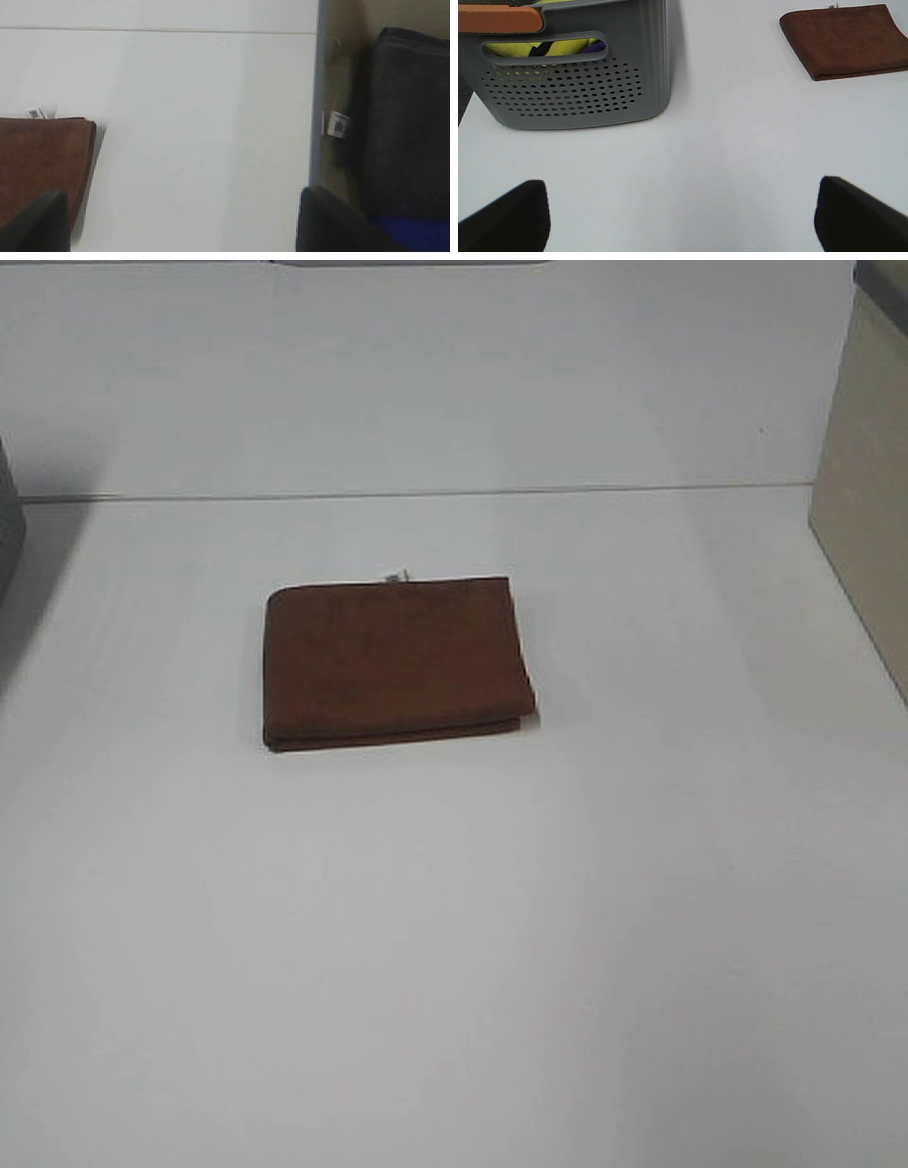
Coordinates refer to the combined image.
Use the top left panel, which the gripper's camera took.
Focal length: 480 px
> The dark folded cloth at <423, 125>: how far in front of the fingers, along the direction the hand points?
Approx. 31.2cm.
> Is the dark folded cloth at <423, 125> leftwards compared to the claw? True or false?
False.
